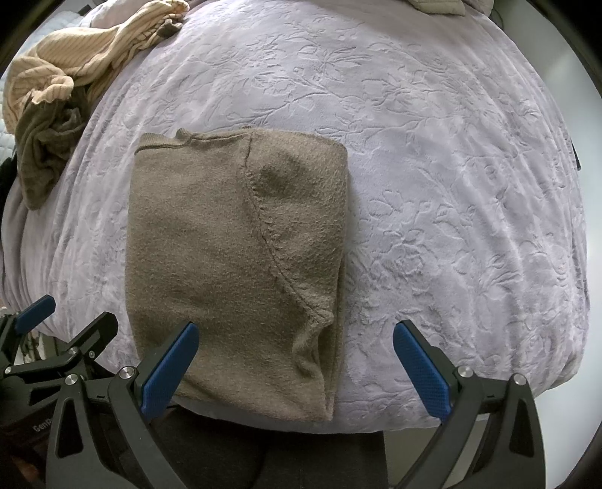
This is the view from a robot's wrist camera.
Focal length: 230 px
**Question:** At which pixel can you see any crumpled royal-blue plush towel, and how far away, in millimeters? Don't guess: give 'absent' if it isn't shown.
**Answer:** absent

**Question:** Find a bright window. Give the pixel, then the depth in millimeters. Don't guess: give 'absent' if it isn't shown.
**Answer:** absent

